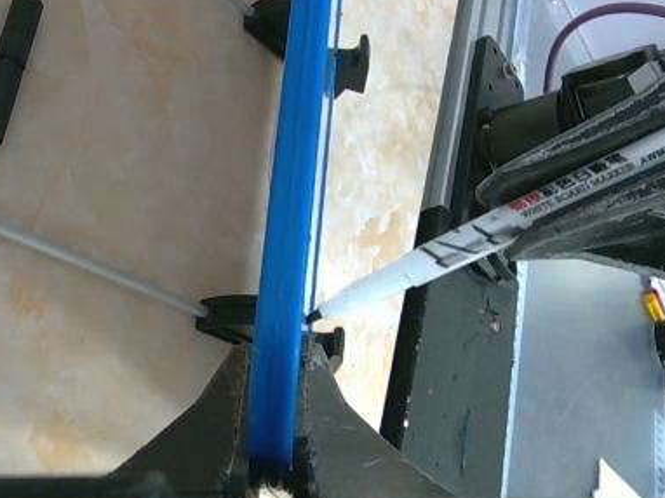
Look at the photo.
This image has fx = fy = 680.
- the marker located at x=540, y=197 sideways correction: 2.7 in right
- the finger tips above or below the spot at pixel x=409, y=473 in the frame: above
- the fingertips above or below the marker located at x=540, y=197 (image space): below
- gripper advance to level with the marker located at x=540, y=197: 1.9 in
